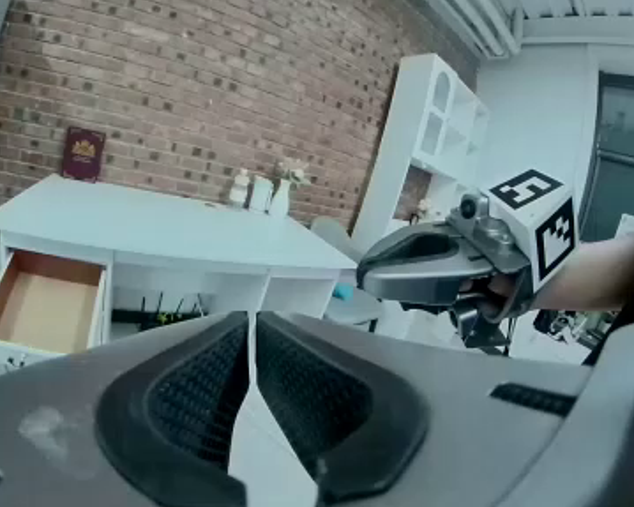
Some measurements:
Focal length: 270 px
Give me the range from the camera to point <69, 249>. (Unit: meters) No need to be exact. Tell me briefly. The range from the camera to point <69, 249> is 0.50 m.
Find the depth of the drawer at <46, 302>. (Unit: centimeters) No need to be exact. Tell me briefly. Relative to the camera, the drawer at <46, 302> sits at a depth of 53 cm.
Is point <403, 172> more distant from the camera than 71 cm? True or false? true
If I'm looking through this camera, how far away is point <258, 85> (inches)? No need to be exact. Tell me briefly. Point <258, 85> appears at a camera distance of 43 in.
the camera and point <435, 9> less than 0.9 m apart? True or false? false
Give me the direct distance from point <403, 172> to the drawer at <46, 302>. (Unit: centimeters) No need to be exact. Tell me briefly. distance from point <403, 172> to the drawer at <46, 302> is roughly 174 cm
